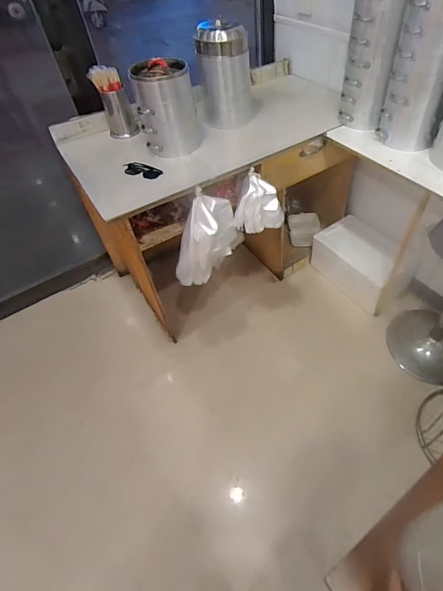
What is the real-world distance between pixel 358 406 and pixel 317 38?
1552 mm

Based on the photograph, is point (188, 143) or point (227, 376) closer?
point (188, 143)

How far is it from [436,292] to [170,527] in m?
1.37

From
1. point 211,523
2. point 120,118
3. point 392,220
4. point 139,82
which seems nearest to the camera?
point 139,82

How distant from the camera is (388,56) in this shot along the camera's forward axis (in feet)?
3.40

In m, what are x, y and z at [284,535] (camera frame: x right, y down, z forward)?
(0.205, 0.739, 1.155)

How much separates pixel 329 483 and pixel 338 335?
1.673 feet

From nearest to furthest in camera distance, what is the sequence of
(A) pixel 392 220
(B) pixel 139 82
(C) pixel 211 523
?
(B) pixel 139 82, (C) pixel 211 523, (A) pixel 392 220

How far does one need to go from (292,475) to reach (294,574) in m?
0.25

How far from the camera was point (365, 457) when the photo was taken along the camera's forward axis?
1.21 meters

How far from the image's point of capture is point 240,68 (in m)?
1.21

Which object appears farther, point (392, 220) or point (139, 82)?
point (392, 220)

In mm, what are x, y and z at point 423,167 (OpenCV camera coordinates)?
(658, -417, 1029)

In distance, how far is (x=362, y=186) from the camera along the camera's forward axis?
153.7 cm

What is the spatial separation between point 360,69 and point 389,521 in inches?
49.75

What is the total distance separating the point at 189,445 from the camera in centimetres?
142.8

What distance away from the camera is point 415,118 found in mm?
1034

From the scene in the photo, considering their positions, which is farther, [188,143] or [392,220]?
[392,220]

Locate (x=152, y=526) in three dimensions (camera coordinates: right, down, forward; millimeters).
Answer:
(-210, 731, 1234)

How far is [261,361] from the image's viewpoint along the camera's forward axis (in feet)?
4.63

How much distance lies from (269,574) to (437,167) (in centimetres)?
135.4

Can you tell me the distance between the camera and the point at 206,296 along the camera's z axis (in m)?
1.76

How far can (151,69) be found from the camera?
3.559 ft
